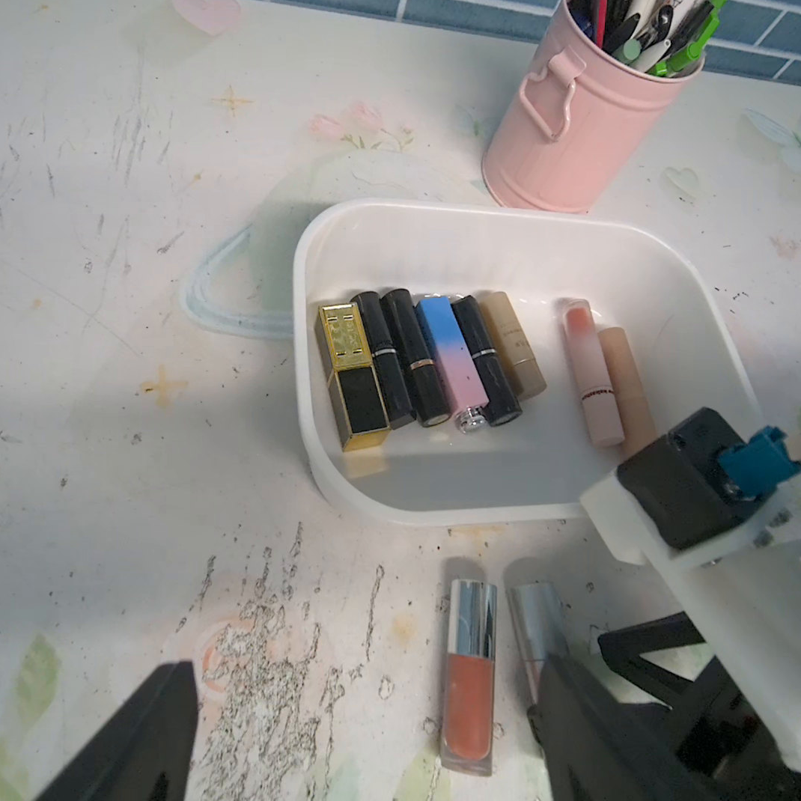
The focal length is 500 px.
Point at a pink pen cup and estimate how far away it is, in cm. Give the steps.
Location: (584, 110)
Opposite edges: (519, 84), (630, 155)
Size in pixels = √((630 - 519)² + (155 - 84)²) = 132 px
True size ≈ 8.5 cm
Depth = focal length × true size / size in pixels = 500 × 8.5 / 132 = 32.2 cm
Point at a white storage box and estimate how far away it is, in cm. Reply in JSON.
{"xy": [519, 471], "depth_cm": 29.7}
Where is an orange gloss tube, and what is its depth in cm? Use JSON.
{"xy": [474, 597], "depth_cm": 25.8}
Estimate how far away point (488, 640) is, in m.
0.247
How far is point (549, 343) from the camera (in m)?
0.340
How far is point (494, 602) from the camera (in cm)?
25.8
